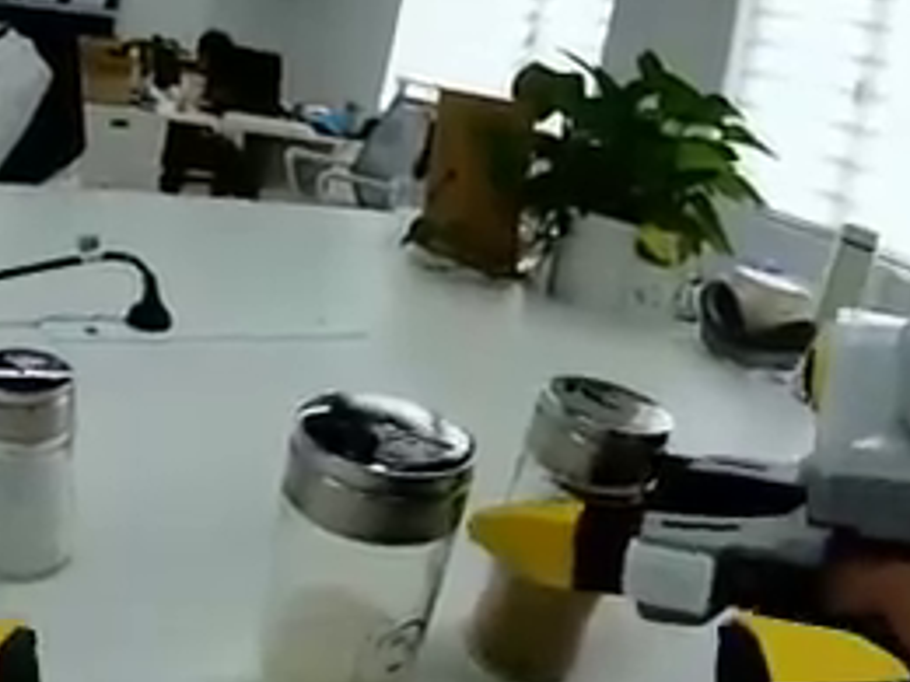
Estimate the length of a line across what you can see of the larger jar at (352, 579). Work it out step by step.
Real size ≈ 4.8 cm
Edge pixels: (275, 563), (436, 597)
Size in pixels = sqrt((436 - 275)^2 + (597 - 563)^2) = 165 px
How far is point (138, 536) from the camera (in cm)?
31.7
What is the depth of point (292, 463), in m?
0.200
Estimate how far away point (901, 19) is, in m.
1.854
